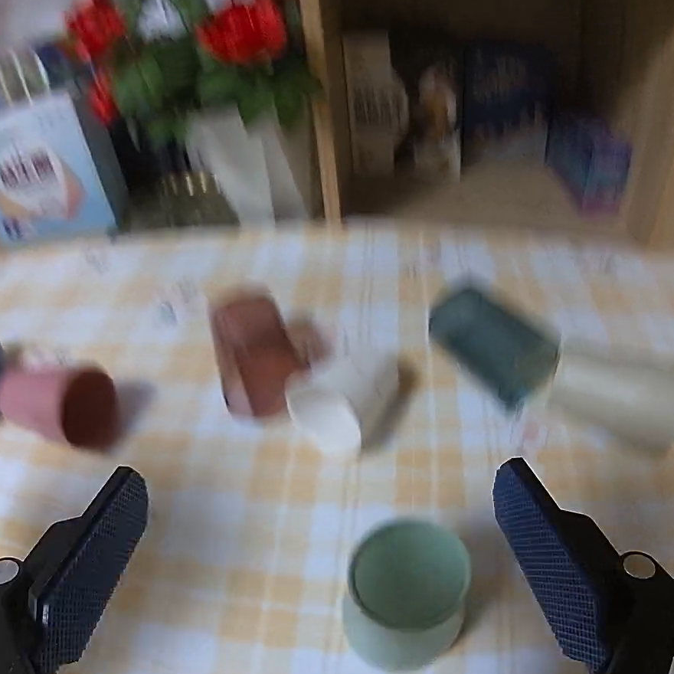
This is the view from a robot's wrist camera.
| the green cup located at [402, 608]/the pink cup located at [62, 404] closer to camera | the green cup |
| breadth of the white cup located at [355, 407] | 8.2 centimeters |
| direct distance the white cup located at [355, 407]–the green cup located at [402, 608] | 15.3 centimeters |
